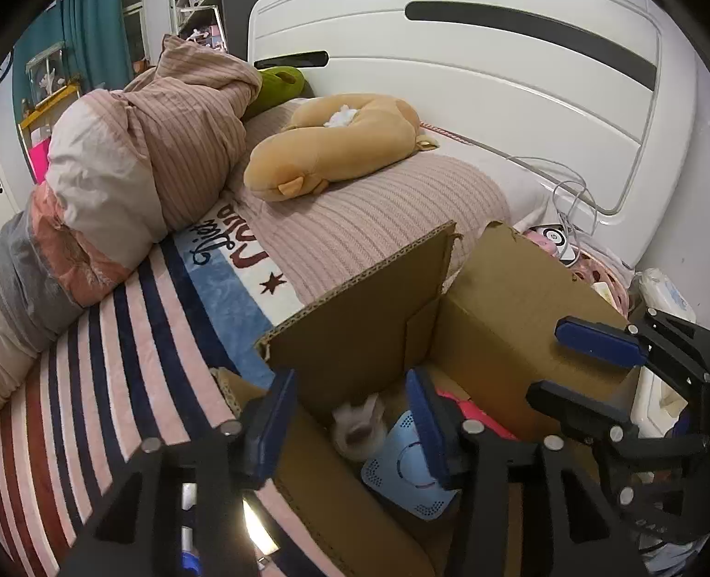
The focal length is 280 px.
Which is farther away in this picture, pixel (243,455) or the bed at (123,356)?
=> bed at (123,356)
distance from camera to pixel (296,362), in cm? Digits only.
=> 14.7
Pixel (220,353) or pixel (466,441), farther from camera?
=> pixel (220,353)
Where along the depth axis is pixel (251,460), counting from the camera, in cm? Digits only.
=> 6.5
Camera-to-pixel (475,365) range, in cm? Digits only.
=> 22.0
